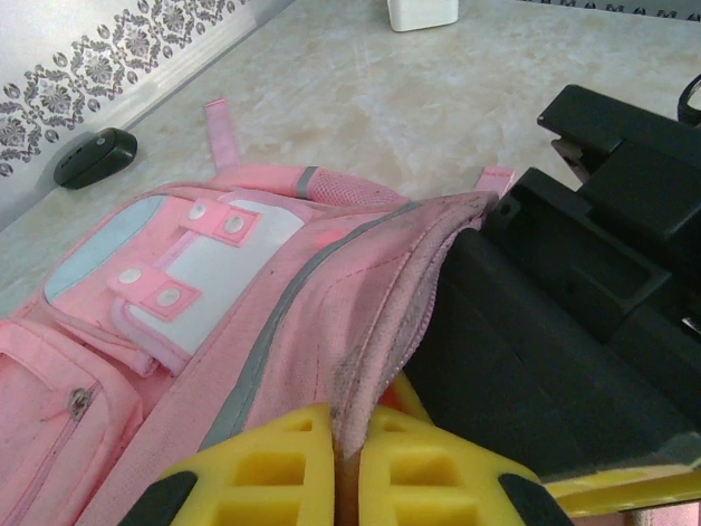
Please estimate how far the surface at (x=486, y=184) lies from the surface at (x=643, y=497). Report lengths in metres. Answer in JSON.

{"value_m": 0.332}

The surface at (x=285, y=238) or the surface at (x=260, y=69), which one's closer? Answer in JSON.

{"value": "surface at (x=285, y=238)"}

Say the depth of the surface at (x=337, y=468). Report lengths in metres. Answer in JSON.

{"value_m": 0.071}

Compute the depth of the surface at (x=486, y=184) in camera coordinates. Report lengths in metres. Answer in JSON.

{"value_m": 0.390}

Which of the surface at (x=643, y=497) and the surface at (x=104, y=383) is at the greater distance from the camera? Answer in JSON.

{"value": "surface at (x=104, y=383)"}

